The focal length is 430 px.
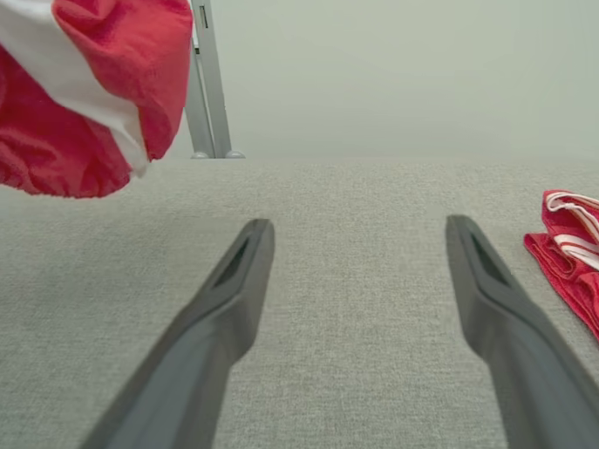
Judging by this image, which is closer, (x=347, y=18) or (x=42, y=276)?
(x=42, y=276)

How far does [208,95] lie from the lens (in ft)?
2.57

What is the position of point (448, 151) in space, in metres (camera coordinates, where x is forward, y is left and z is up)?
(0.804, -0.290, 0.142)

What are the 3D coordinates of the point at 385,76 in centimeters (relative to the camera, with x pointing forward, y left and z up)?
(74.7, -15.5, 26.6)

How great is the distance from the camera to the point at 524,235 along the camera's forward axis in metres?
0.33

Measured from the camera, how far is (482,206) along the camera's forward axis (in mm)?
374

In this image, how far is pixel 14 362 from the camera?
0.865ft

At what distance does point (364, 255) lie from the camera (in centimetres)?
32.1

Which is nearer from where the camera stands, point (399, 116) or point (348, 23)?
point (348, 23)

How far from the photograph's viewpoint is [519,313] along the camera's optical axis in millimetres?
74

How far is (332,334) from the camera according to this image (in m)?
0.26

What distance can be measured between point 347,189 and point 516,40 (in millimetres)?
528

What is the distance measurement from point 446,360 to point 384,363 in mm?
35

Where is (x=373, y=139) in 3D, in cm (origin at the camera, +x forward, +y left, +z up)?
(81.3, -14.4, 16.3)

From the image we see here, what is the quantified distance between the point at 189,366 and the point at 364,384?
0.18 m

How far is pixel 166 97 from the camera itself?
223 mm

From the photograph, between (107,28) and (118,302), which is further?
(118,302)

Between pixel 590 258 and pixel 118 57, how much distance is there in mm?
300

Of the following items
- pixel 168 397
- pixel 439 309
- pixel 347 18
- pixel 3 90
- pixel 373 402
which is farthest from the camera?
pixel 347 18

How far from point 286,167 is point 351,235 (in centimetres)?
15.4

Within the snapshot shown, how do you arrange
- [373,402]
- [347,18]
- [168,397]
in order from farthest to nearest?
1. [347,18]
2. [373,402]
3. [168,397]

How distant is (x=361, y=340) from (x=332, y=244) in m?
0.09

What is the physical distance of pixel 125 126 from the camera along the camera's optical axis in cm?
22.0
